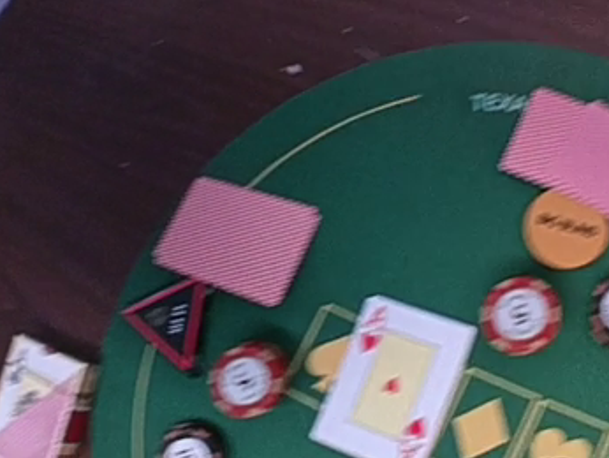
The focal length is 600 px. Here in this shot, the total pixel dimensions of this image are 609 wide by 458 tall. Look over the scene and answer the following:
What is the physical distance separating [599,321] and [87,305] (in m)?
0.326

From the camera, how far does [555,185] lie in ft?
1.083

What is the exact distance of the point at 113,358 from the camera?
37.5cm

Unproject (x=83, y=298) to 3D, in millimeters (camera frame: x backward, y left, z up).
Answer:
(-400, 155, -50)

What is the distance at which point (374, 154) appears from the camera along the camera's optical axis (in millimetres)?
373

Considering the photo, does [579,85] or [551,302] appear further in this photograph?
[579,85]

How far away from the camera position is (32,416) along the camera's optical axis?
35.6 cm

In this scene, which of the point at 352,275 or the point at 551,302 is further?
the point at 352,275

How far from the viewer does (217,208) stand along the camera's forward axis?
0.386 m

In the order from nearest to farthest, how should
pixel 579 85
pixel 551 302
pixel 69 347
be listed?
pixel 551 302
pixel 579 85
pixel 69 347

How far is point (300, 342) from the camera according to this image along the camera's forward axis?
34.6cm

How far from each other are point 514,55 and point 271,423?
0.277m

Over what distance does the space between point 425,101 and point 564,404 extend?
0.204 m

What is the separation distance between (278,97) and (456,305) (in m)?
0.188

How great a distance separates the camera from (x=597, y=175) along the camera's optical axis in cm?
32.5

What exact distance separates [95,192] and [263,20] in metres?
0.183

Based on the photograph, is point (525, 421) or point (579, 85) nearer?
point (525, 421)

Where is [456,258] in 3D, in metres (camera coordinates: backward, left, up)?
(-0.337, -0.088, -0.017)

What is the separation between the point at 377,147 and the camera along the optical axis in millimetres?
373

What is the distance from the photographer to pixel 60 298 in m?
0.405

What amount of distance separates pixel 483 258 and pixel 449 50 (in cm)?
14.5

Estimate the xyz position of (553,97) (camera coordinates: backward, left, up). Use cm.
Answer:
(-34.9, -15.8, 8.0)

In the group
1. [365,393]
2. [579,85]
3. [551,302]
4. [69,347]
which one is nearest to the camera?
[551,302]
